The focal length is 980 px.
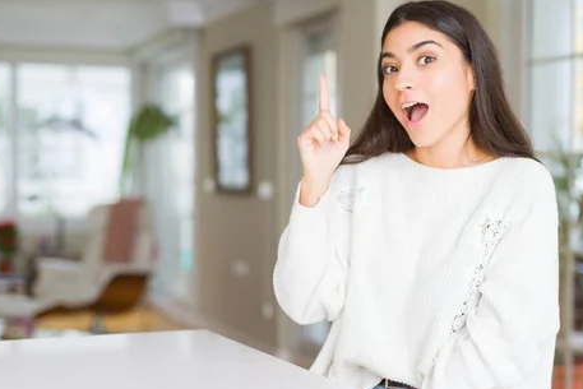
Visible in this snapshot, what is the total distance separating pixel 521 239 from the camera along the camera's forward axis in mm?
1466

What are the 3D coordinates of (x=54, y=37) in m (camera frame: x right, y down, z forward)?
(-2.21, -1.46, 9.25)

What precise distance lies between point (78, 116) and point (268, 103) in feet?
12.4

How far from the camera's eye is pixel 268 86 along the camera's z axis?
6261 millimetres

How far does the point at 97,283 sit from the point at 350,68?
317cm

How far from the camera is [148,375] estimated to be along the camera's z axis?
125cm

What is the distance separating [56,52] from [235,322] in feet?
12.5

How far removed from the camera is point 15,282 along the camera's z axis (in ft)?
23.1

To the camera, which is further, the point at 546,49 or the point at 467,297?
the point at 546,49

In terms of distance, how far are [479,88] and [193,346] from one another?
615 millimetres

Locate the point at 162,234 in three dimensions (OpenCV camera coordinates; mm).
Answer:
(-1175, 362, 8994)

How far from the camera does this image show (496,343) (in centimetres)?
141

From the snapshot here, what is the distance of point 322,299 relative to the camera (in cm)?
161

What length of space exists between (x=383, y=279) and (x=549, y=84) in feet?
8.08

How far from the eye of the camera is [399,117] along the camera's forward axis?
5.27 ft

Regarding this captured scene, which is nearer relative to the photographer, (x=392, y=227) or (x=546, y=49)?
(x=392, y=227)

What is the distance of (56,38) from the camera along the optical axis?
9266 millimetres

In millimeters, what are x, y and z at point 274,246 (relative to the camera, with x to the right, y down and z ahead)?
(-102, 324, 6072)

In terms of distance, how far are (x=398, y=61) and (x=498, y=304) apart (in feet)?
1.42

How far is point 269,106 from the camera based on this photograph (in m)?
6.25

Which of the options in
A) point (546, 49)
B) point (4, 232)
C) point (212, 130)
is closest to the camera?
point (546, 49)

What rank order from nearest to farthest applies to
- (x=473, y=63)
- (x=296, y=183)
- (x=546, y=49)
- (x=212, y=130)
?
(x=473, y=63)
(x=546, y=49)
(x=296, y=183)
(x=212, y=130)

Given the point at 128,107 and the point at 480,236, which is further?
the point at 128,107
